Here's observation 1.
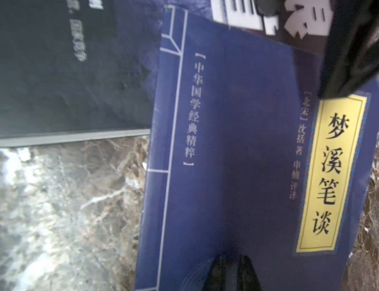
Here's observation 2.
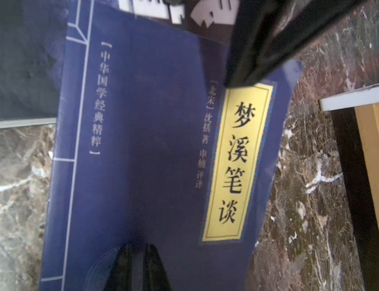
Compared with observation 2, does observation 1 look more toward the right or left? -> left
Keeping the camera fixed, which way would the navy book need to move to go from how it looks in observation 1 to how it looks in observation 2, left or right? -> left
